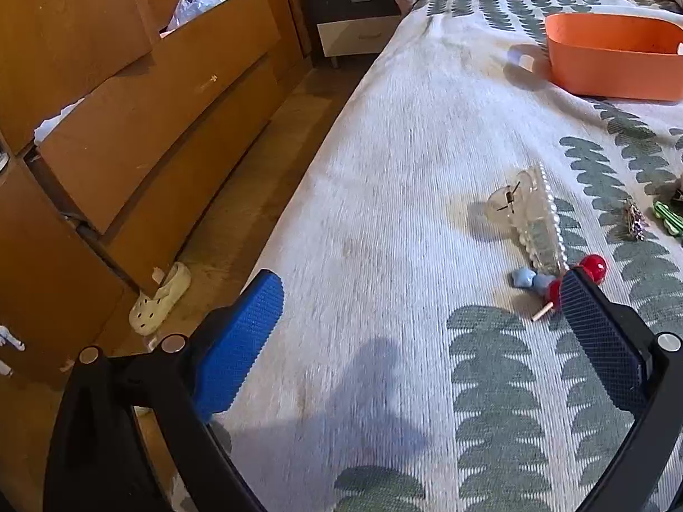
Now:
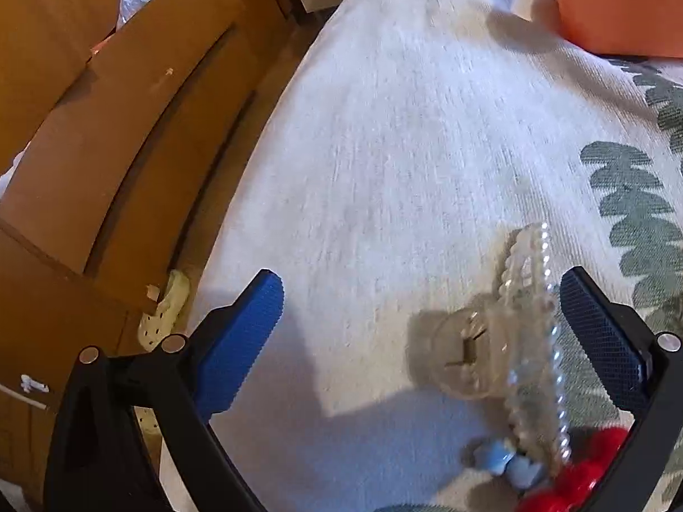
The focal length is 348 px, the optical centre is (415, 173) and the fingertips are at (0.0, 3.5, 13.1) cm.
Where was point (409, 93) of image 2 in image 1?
[455, 103]
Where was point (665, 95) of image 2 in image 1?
[612, 114]
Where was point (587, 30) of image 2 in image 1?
[568, 79]
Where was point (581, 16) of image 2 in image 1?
[565, 70]
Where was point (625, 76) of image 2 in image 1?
[589, 104]
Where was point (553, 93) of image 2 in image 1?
[543, 111]
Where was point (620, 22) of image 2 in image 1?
[592, 74]
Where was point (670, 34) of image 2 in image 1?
[625, 82]
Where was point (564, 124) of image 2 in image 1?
[549, 126]
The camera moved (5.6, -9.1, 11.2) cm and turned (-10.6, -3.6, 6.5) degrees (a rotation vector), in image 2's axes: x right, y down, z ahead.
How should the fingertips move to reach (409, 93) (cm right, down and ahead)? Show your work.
Same point in image 1: (455, 103)
Lens distortion: small
Corrected for the turn = (455, 103) rotated by (10.6, 3.6, -6.5) degrees = (468, 26)
Shift in y = 26 - 93 = -67 px
Pixels from centre = 26 - 173 = -147 px
Depth = (focal length · move down - pixels from centre · move ahead) / shift = (348 · (-9.1) - (-147) · 11.2) / (-67) = (-3166.8 - (-1646.4)) / (-67) = -1520.4 / (-67) = 22.7 cm
Right of the camera ≈ -0.4 cm
Down from the camera ≈ -5.4 cm
Offset = (right, down, depth) - fingertips = (-0.4, -5.4, 22.7) - (0.0, 3.5, 13.1) = (-0.4, -8.9, 9.6) cm
Between the fingers? no
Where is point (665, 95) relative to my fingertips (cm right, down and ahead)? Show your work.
Same point in image 1: (612, 114)
Lens distortion: significant, but it mostly cancels in the depth
Corrected for the turn = (612, 114) rotated by (10.6, 3.6, -6.5) degrees = (642, 15)
Shift in y = 15 - 95 = -80 px
Pixels from centre = 15 - 173 = -158 px
Depth = (focal length · move down - pixels from centre · move ahead) / shift = (348 · (-9.1) - (-158) · 11.2) / (-80) = (-3166.8 - (-1769.6)) / (-80) = -1397.2 / (-80) = 17.5 cm
Right of the camera ≈ 15.8 cm
Down from the camera ≈ -4.9 cm
Offset = (right, down, depth) - fingertips = (15.8, -4.9, 17.5) - (0.0, 3.5, 13.1) = (15.8, -8.4, 4.4) cm
Between the fingers? no
